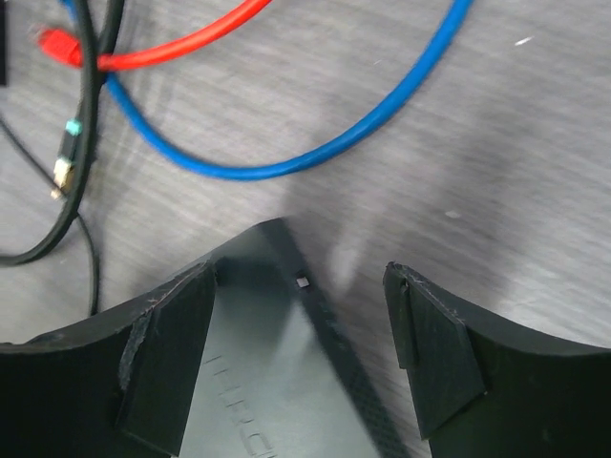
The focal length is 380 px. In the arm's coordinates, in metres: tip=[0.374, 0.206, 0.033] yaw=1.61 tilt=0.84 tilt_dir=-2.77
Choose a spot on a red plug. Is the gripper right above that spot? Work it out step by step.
Red plug: at (55, 42)
Where the gripper would land: (299, 273)
Offset right in the picture: about -0.126 m
Offset up in the picture: about 0.103 m
Picture right, in the arm's axes = (cos(yaw), sin(yaw)) = (cos(1.61), sin(1.61)) = (-0.039, 0.999)
Picture up, in the arm's axes = (-sin(yaw), cos(yaw)) = (-0.999, -0.039)
Move = offset right * picture right + offset up * picture up = -0.126 * (-0.039, 0.999) + 0.103 * (-0.999, -0.039) = (-0.098, -0.130) m
New position = tip + move = (0.374, 0.206) + (-0.098, -0.130) = (0.276, 0.076) m
Length of the move = sqrt((-0.098)^2 + (-0.130)^2) = 0.163 m
Lined up (within 0.02 m)? 0.163 >= 0.02, so no
